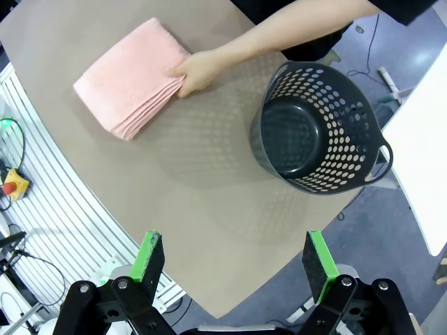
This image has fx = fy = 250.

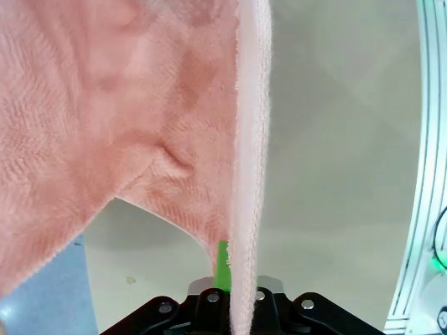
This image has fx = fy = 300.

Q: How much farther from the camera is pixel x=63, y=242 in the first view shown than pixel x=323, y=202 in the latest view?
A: 8.9 inches.
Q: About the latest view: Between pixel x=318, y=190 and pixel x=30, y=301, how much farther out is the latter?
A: 50.8 inches.
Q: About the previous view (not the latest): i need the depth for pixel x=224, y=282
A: 24.1 inches.
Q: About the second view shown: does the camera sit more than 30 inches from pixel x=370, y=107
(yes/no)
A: No.
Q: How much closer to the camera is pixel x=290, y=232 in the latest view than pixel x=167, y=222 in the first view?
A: 4.3 inches.
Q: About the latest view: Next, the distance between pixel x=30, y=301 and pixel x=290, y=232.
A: 85.6 inches.
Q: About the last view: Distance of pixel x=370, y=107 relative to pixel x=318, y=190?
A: 6.2 inches.
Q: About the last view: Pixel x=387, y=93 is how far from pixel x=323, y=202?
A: 8.1 inches.
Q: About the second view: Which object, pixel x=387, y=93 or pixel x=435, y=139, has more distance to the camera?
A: Pixel x=435, y=139.
